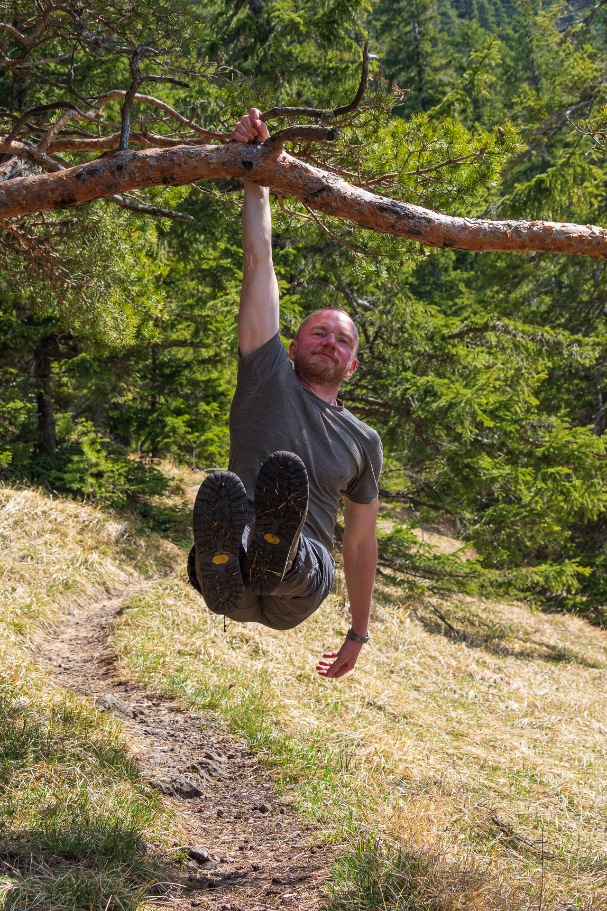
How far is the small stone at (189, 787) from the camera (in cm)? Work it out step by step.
Opposite edges: (174, 778), (200, 797)
True size: about 17.6 cm
Apparent size = sqrt((200 - 174)^2 + (797 - 778)^2) = 32 px
Focal length: about 650 px
Depth = focal length * true size / apparent size = 650 * 17.6 / 32 = 357.5 cm
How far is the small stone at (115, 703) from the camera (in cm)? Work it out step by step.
Opposite edges: (95, 701), (132, 713)
True size: about 25.4 cm
Apparent size = sqrt((132 - 95)^2 + (713 - 701)^2) = 39 px
Depth = focal length * true size / apparent size = 650 * 25.4 / 39 = 423.3 cm
